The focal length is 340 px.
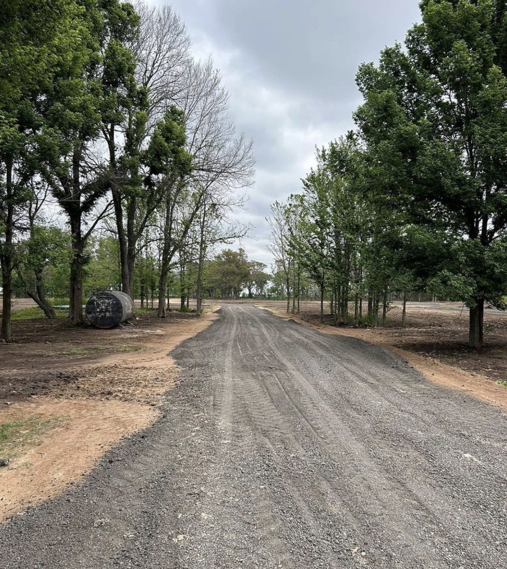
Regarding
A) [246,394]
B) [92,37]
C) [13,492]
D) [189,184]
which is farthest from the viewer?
[189,184]

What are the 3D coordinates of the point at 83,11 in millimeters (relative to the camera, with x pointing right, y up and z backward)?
(-2985, 4790, -5941)

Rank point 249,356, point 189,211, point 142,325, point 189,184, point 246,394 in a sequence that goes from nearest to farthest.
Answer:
point 246,394 → point 249,356 → point 142,325 → point 189,184 → point 189,211

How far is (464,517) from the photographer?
2.40 meters

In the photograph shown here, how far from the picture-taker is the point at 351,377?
646cm

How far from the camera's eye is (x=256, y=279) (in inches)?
2982

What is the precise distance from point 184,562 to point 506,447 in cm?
342

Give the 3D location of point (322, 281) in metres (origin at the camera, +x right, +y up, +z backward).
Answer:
(3.87, 0.18, -18.97)

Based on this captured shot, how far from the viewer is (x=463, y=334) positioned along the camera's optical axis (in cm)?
1312

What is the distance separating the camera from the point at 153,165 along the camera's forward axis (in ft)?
52.6

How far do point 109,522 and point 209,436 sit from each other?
153cm

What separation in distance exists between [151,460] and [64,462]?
2.78ft

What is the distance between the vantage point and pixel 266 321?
1953 centimetres

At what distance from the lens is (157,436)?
3834 millimetres

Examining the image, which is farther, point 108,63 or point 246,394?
point 108,63

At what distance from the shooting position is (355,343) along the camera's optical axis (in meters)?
11.1

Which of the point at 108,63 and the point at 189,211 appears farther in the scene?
the point at 189,211

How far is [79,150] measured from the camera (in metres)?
13.3

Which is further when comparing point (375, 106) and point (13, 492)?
point (375, 106)

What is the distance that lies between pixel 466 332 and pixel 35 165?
16831 millimetres

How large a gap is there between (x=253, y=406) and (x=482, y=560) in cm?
307

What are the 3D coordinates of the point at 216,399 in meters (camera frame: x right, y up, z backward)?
(-0.56, -1.74, -5.14)

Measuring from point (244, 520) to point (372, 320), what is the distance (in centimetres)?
1679
